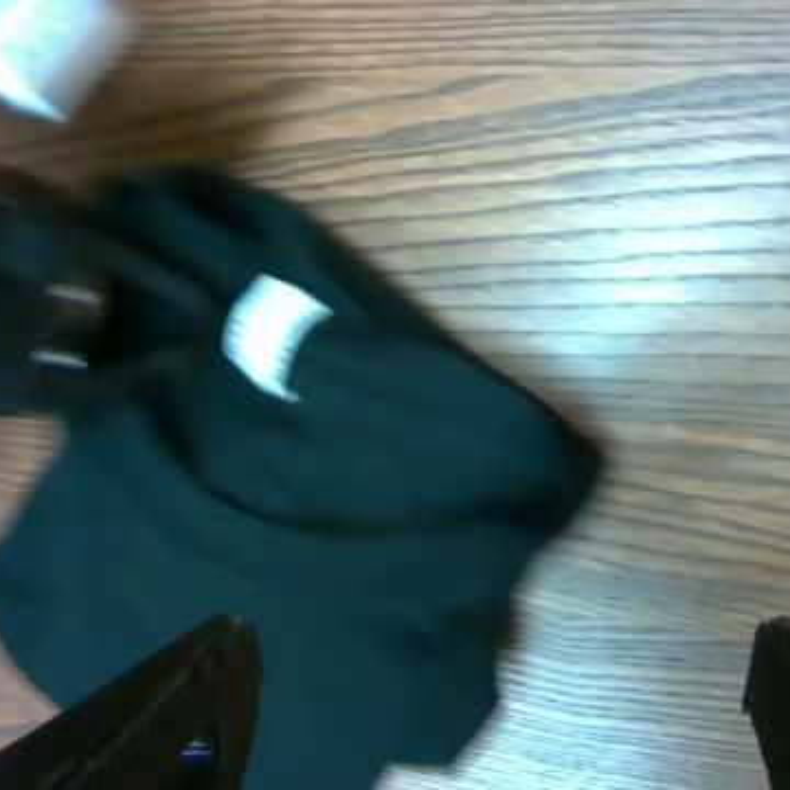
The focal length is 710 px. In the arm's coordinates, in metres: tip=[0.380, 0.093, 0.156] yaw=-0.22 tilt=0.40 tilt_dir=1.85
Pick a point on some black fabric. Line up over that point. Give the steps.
Black fabric: at (345, 514)
Where the gripper would land: (596, 451)
Gap right in the picture: about -0.095 m
Gap up in the picture: about -0.027 m
Picture right, in the arm's axes = (cos(yaw), sin(yaw)) = (cos(-0.22), sin(-0.22)) = (0.976, -0.218)
Picture up, in the arm's axes = (-sin(yaw), cos(yaw)) = (0.218, 0.976)
Move = gap right * picture right + gap up * picture up = -0.095 * (0.976, -0.218) + (-0.027) * (0.218, 0.976) = (-0.099, -0.006) m
Target = tip + move = (0.380, 0.093) + (-0.099, -0.006) = (0.281, 0.087) m
Length of the move = sqrt((-0.099)^2 + (-0.006)^2) = 0.099 m
Already lined up (within 0.02 m)? 0.099 >= 0.02, so no
